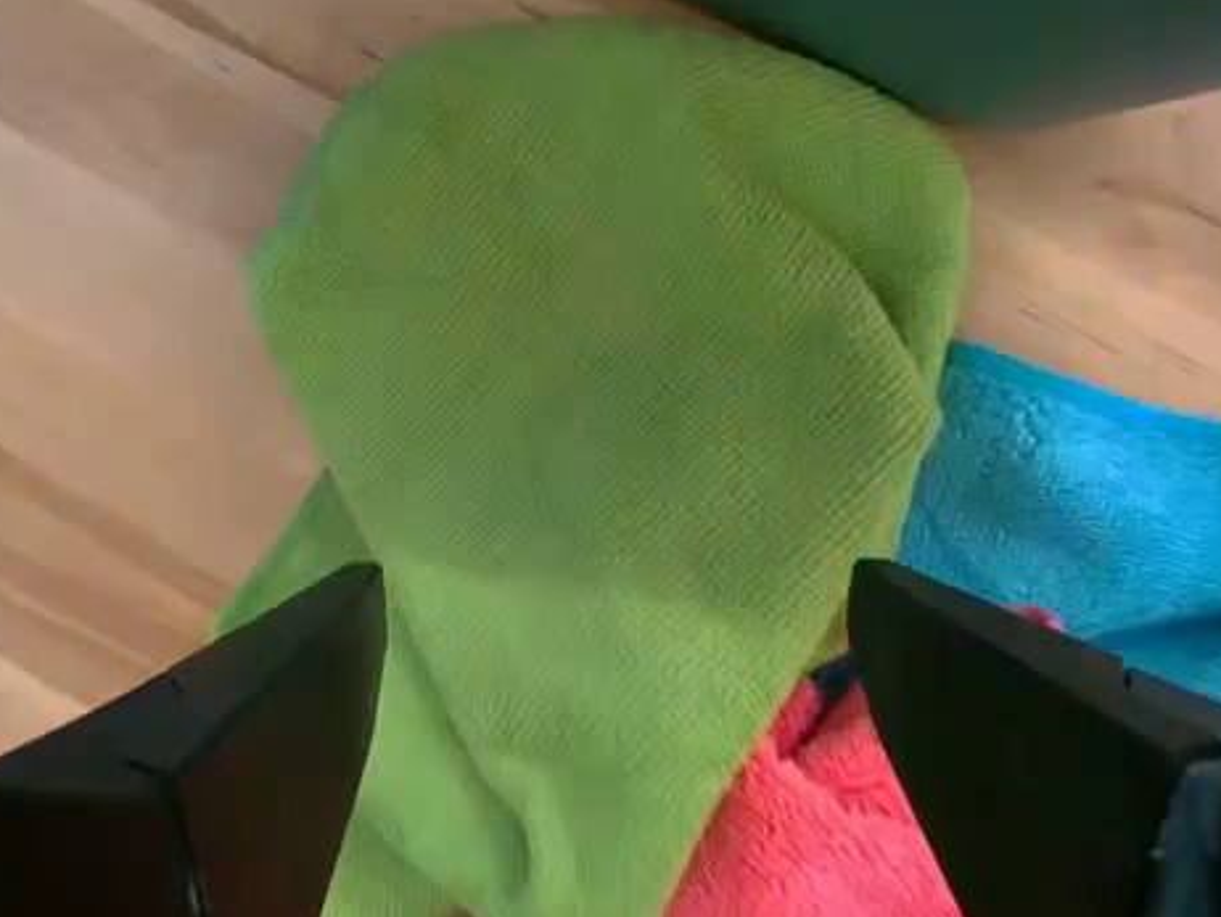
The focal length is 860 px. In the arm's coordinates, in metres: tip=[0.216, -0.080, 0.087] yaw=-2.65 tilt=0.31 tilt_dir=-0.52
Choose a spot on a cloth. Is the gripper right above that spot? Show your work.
Cloth: pixel (611, 260)
Spot straight below the gripper: (654, 517)
Error right in the image ≈ -0.009 m
Error up in the image ≈ 0.050 m
Image right, in the arm's axes = (cos(yaw), sin(yaw)) = (cos(-2.65), sin(-2.65)) = (-0.882, -0.472)
Image up, in the arm's axes = (-sin(yaw), cos(yaw)) = (0.472, -0.882)
Move = error right · image right + error up · image up = -0.009 · (-0.882, -0.472) + 0.050 · (0.472, -0.882) = (0.032, -0.040) m
New position = tip + move = (0.216, -0.080) + (0.032, -0.040) = (0.248, -0.120) m
Distance to move = √(0.032² + (-0.040)²) = 0.051 m
Lined up (within 0.02 m)? 0.051 ≥ 0.02, so no
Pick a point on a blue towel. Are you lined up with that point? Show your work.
Blue towel: pixel (1150, 519)
Spot straight below the gripper: (654, 517)
Error right in the image ≈ 0.105 m
Error up in the image ≈ -0.004 m
Image right, in the arm's axes = (cos(yaw), sin(yaw)) = (cos(-2.65), sin(-2.65)) = (-0.882, -0.472)
Image up, in the arm's axes = (-sin(yaw), cos(yaw)) = (0.472, -0.882)
Move = error right · image right + error up · image up = 0.105 · (-0.882, -0.472) + (-0.004) · (0.472, -0.882) = (-0.094, -0.046) m
New position = tip + move = (0.216, -0.080) + (-0.094, -0.046) = (0.122, -0.126) m
Distance to move = √((-0.094)² + (-0.046)²) = 0.105 m
Lined up (within 0.02 m)? 0.105 ≥ 0.02, so no
